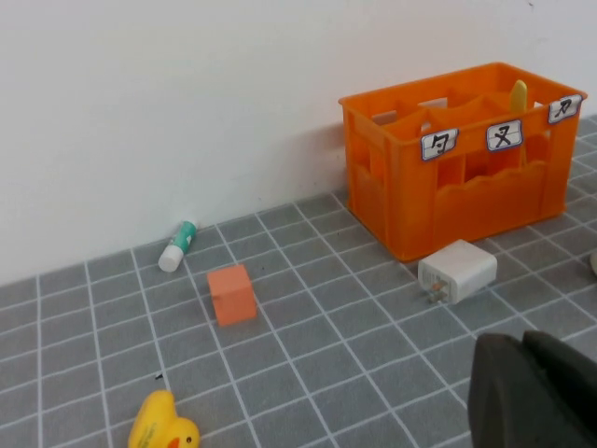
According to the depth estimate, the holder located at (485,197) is 56 centimetres from the camera.
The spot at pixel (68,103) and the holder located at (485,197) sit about 42 centimetres from each other.
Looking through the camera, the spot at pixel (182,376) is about 47 centimetres away.
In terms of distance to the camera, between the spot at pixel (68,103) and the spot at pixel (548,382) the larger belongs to the spot at pixel (68,103).
